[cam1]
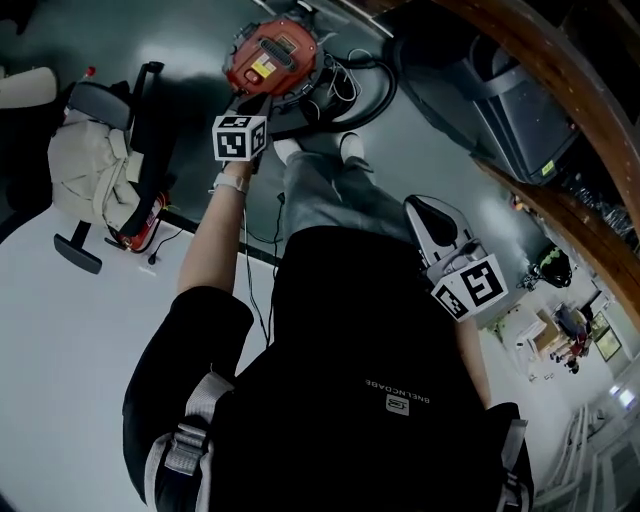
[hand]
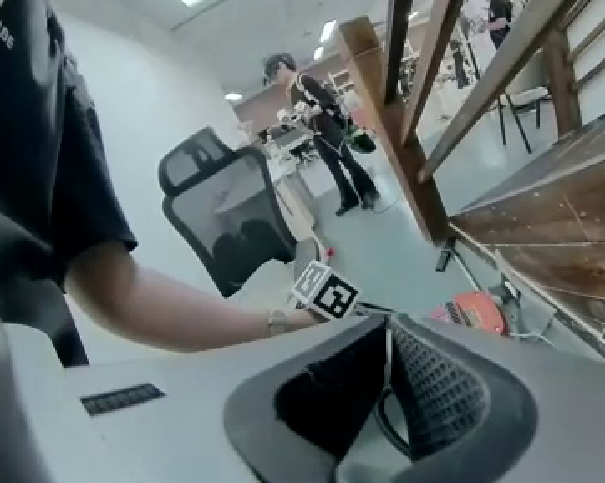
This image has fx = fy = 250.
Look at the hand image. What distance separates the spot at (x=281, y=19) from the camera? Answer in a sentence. The spot at (x=281, y=19) lies at roughly 10.2 feet from the camera.
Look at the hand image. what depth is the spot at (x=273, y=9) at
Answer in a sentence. In camera coordinates, the spot at (x=273, y=9) has a depth of 8.9 feet.
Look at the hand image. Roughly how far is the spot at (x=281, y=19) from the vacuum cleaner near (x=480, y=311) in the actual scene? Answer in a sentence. Going straight from the spot at (x=281, y=19) to the vacuum cleaner near (x=480, y=311) covers 14.8 feet.
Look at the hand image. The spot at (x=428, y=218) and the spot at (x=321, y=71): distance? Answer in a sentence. The direct distance between the spot at (x=428, y=218) and the spot at (x=321, y=71) works out to 19.8 feet.
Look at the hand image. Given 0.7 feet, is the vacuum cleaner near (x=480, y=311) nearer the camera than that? Nope.
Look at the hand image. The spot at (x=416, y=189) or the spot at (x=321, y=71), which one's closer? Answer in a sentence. Out of the spot at (x=321, y=71) and the spot at (x=416, y=189), closest to the camera is the spot at (x=416, y=189).
